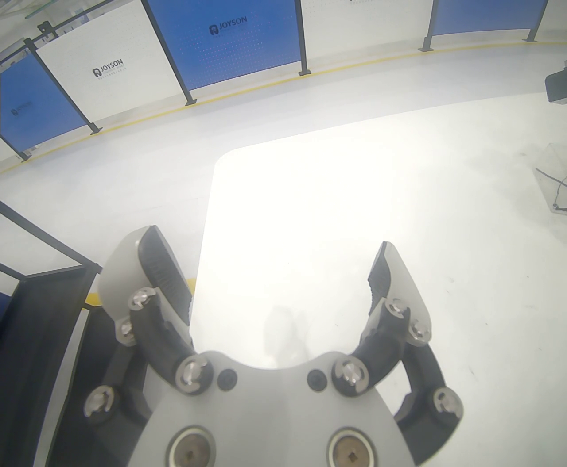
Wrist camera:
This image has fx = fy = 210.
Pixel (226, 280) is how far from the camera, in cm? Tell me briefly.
The range from the camera to pixel (226, 280) is 27.8 centimetres.
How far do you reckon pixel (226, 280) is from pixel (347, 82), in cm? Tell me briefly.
Taking depth into account, pixel (226, 280) and pixel (347, 82) are 256.9 centimetres apart.
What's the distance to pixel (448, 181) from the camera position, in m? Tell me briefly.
From where the picture was taken, pixel (448, 181) is about 0.301 metres away.
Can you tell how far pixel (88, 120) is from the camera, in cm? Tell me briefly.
From the viewpoint of this photo, pixel (88, 120) is 271.4 centimetres away.
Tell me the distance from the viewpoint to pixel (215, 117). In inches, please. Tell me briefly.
Along the camera's viewing axis, pixel (215, 117) is 88.3 inches out.
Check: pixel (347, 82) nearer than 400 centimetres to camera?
yes
